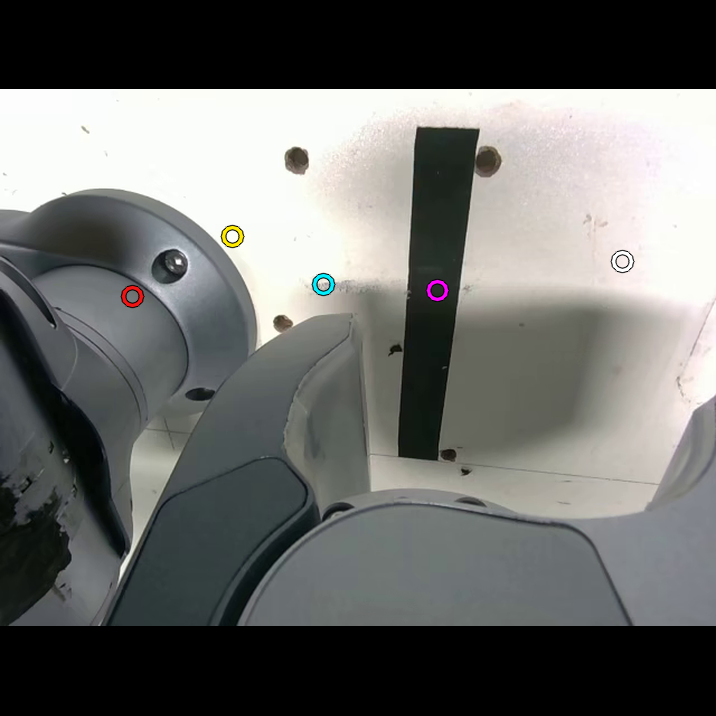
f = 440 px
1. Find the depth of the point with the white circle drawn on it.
roughly 155 millimeters
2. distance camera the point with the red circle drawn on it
roughly 155 millimeters
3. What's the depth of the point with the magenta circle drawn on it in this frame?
roughly 171 millimeters
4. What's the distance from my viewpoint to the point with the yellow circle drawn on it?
roughly 170 millimeters
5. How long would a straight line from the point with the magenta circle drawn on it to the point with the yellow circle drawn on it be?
roughly 83 millimeters
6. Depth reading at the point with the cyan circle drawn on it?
roughly 176 millimeters
